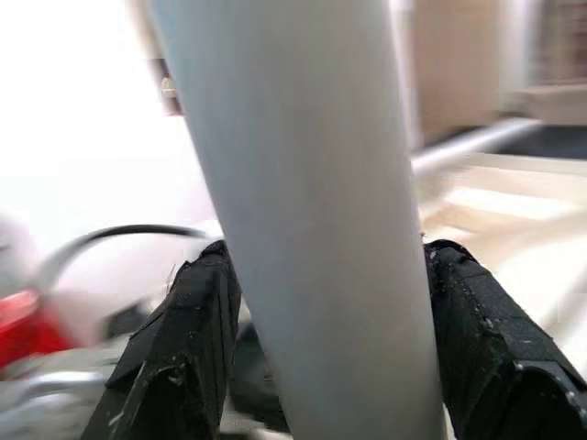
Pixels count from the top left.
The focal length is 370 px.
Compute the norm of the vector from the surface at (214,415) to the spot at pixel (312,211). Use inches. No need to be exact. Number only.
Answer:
2
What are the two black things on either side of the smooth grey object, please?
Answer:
The gripper's fingers
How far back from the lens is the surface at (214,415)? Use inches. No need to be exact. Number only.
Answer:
3
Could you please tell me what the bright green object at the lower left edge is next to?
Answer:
The object at the lower left edge is actually red rather than green, and it sits near some blurry grey items.
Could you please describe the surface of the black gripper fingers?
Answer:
The black fingers look wrinkled and slightly shiny, with some scuff marks.
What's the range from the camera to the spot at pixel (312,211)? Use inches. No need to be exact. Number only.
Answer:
2
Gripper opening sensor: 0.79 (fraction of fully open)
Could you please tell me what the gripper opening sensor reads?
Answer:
The gripper opening sensor reads 0.79 as a fraction of fully open.
